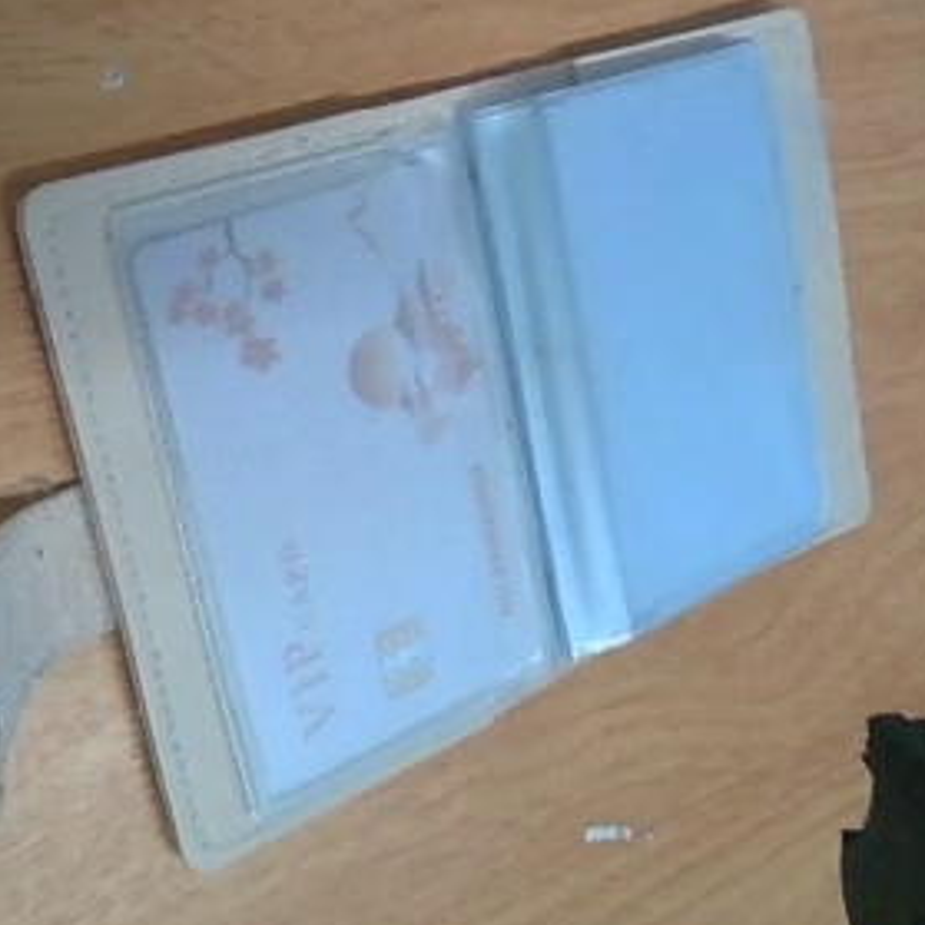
Considering true physical size, which is larger: the pale card holder at (x=452, y=386) or the pale VIP card? Answer in JSON. -> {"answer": "pale card holder"}
Given the location of the pale VIP card at (x=319, y=336), what camera-frame translation (left/right, up/down, forward/back) would bring the pale card holder at (x=452, y=386) to it? (Unit: inches) Positive means left and down and forward. Answer in JSON. -> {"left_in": 0.8, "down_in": -0.3, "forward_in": -0.5}
